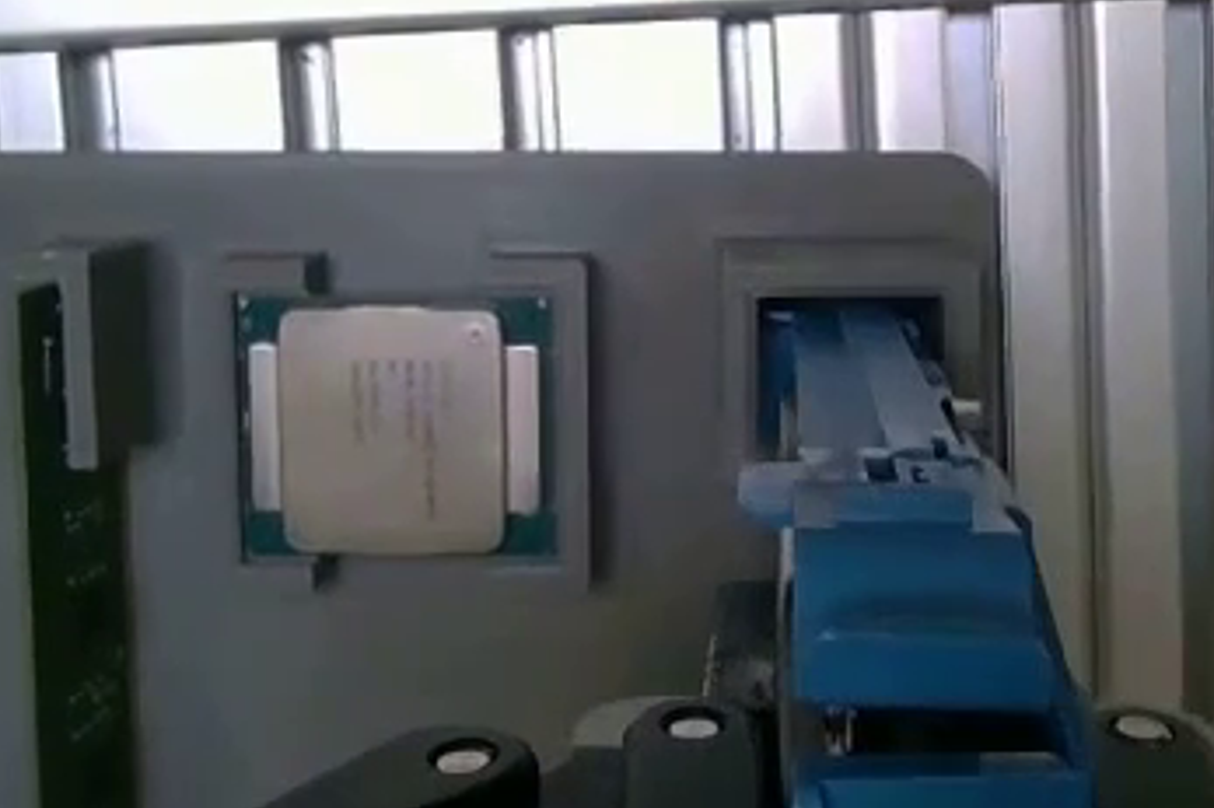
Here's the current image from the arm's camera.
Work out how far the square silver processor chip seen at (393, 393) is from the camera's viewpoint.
23.2 centimetres
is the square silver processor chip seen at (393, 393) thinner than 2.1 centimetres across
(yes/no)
No
